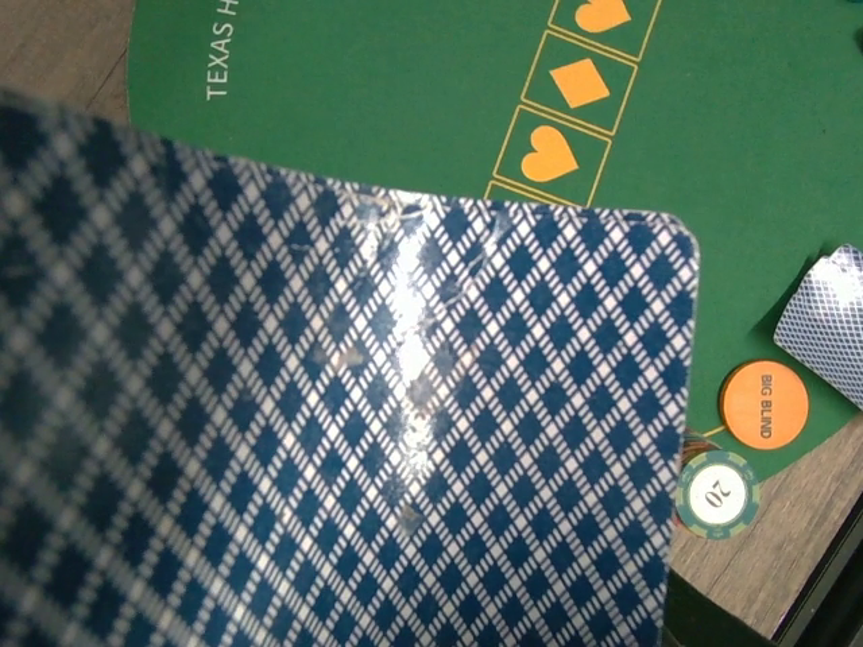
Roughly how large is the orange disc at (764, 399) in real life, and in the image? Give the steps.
Physical size ≈ 4.9 cm
Edges: (764, 360), (764, 449)
Apparent size = 449 - 360 = 89 px
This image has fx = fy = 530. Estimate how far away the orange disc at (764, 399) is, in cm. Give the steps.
Depth = focal length · physical size / apparent size = 530 · 4.9 / 89 = 29.2 cm
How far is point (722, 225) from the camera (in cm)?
29.3
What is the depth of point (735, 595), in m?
0.29
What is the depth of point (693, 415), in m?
0.29
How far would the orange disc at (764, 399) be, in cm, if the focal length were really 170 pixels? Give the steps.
Depth = focal length · physical size / apparent size = 170 · 4.9 / 89 = 9.4 cm
